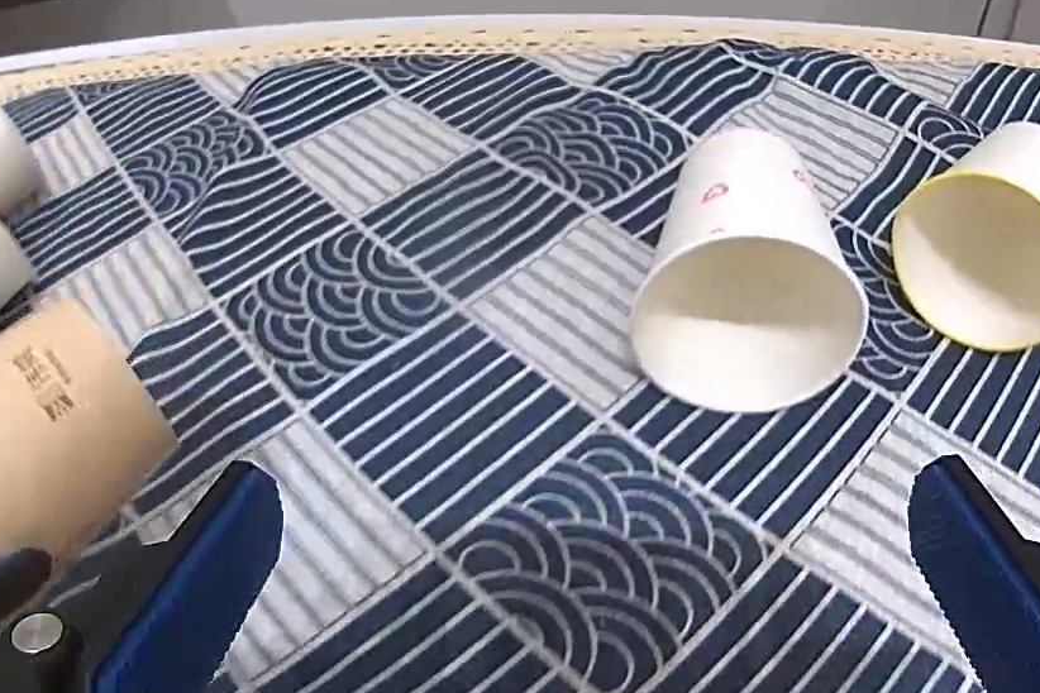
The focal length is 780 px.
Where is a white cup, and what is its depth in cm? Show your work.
Location: (752, 312)
Edge pixels: (658, 242), (867, 317)
Size in pixels = √((867 − 658)² + (317 − 242)²) = 222 px
True size ≈ 7.0 cm
Distance = focal length × true size / size in pixels = 780 × 7.0 / 222 = 24.6 cm
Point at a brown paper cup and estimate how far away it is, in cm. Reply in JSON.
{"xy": [34, 438], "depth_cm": 13.8}
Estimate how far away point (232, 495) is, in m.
0.10
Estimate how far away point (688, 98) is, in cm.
38.9
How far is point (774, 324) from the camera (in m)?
0.26
